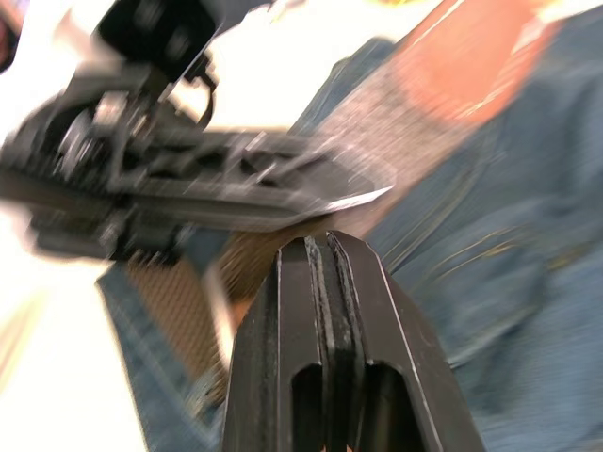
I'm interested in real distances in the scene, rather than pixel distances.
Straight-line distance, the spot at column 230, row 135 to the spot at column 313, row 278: 0.066 metres.
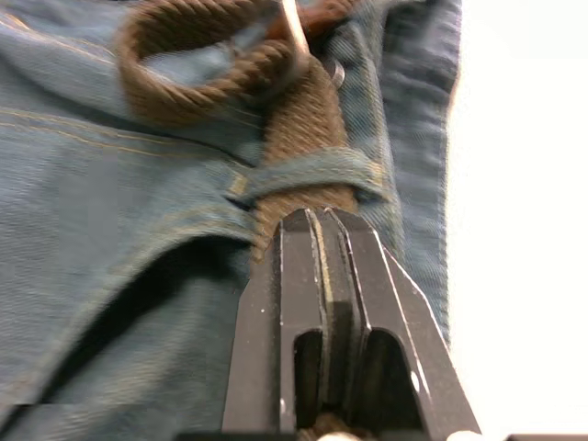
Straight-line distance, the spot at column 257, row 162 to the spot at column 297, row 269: 0.058 metres.
